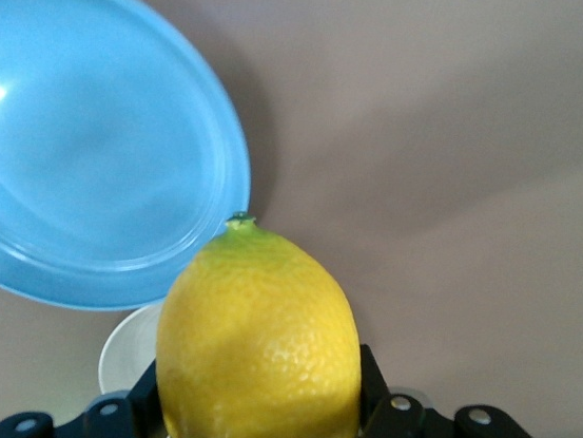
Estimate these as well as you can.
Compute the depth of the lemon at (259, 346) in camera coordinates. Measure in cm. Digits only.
10.7
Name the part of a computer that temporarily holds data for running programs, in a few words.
RAM (random-access memory)
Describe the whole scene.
A yellow lemon with a greenish tip stands close to the camera, held at or in front of a black gripper with metal screws. Behind it are a round blue plate-like object at the upper left and a partly hidden white round object. They are on a plain beige-grey surface with soft shadows.
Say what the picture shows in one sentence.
The picture shows a close-up of a yellow lemon by a black gripper, with a blue round dish and a white round object behind it on a plain surface.
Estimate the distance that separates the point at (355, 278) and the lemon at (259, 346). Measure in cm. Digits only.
19.2
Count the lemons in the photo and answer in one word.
One
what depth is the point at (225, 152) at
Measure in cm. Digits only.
22.9
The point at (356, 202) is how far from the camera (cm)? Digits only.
25.6
